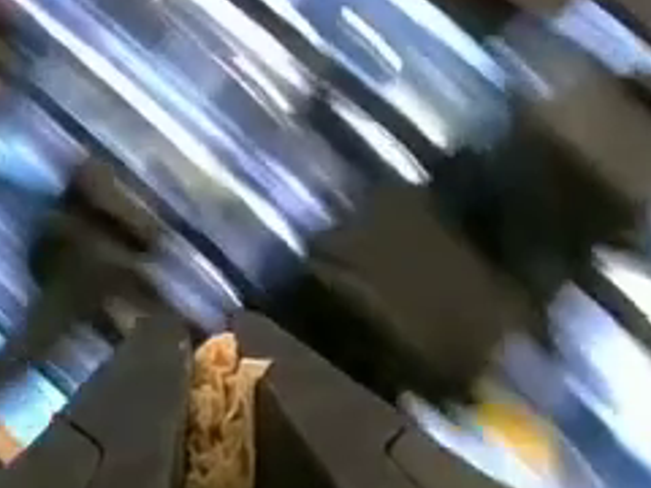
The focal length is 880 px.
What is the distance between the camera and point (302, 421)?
7.8 centimetres

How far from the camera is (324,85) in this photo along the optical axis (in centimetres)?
290.8

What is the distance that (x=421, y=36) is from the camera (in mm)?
2892

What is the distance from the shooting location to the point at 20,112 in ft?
8.709

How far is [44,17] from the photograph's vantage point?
2.862 metres

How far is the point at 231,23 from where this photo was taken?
9.578 ft

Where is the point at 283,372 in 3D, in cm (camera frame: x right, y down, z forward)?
(-0.5, 1.3, 9.0)

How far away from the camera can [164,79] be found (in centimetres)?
289.8

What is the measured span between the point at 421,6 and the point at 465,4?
0.129m

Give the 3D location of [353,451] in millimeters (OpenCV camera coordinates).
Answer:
(2, 17, 74)

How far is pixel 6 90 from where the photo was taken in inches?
104.40
